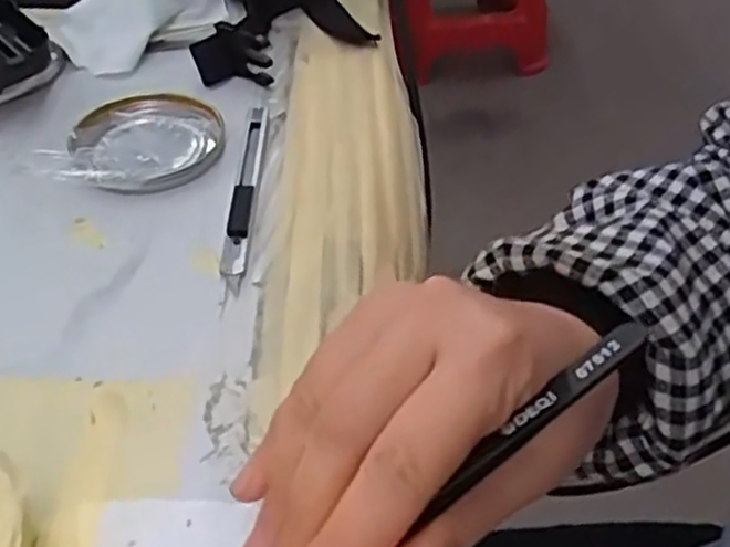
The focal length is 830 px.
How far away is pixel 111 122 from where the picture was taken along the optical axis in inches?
17.11

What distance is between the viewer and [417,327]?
0.772 ft

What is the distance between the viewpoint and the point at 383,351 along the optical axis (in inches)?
9.28

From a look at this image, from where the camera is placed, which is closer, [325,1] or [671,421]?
[671,421]

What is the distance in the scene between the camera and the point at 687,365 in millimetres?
278

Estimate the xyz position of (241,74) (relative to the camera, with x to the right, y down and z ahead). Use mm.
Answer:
(-73, -118, 480)

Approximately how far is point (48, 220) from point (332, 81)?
7.12 inches

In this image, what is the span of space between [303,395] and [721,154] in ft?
0.855

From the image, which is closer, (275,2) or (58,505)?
(58,505)

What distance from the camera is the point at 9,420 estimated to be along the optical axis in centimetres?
29.9

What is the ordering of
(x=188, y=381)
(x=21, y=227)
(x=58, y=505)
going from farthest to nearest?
(x=21, y=227) → (x=188, y=381) → (x=58, y=505)

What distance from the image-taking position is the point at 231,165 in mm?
412

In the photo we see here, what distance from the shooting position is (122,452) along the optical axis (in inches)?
11.43

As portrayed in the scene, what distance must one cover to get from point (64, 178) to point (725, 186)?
29.0cm

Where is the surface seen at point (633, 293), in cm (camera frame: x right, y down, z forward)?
(8.7, 0.6, 27.9)

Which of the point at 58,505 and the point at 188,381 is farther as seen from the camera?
the point at 188,381

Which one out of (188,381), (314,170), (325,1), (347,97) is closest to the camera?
(188,381)

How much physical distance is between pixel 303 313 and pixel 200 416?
59 millimetres

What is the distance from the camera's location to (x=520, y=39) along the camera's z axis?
1942 millimetres

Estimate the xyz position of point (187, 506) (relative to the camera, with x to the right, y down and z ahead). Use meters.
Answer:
(-0.059, 0.077, 0.275)

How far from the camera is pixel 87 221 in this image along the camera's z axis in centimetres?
37.2

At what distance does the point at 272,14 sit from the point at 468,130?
1.445m

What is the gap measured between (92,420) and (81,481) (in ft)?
0.084
